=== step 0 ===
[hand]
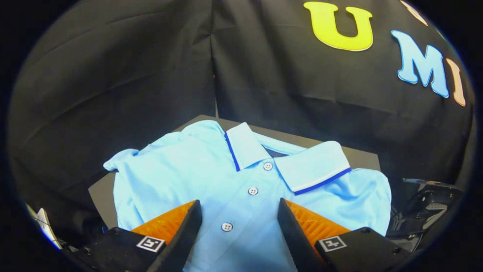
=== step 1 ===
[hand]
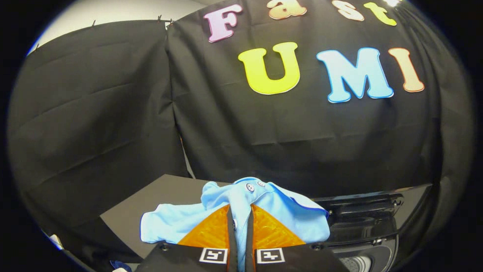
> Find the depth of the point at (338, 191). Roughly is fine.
742 millimetres
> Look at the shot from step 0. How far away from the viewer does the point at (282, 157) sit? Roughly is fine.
170 millimetres
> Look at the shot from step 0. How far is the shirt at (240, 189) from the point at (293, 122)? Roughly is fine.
714 millimetres
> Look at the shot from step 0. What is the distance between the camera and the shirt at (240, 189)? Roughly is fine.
148 millimetres
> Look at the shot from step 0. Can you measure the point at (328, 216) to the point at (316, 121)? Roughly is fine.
701 millimetres
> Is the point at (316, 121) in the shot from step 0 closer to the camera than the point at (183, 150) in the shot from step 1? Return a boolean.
True
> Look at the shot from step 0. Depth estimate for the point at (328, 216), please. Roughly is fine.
111 millimetres
